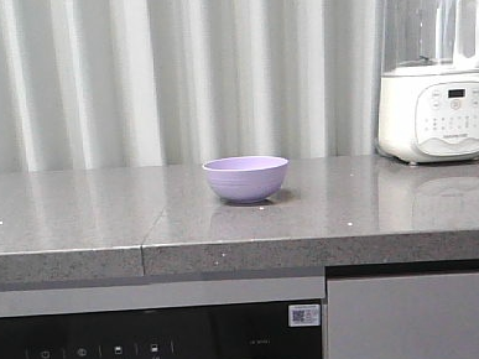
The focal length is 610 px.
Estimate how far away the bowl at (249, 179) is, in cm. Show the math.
Real size ≈ 11.1 cm
Edges: (208, 179), (282, 179)
Size in the image = 282 − 208 = 74 px
Depth = focal length × real size / size in the image = 610 × 11.1 / 74 = 91.5 cm
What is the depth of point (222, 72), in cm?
131.2
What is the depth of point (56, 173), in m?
1.299
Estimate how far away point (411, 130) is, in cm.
113.7
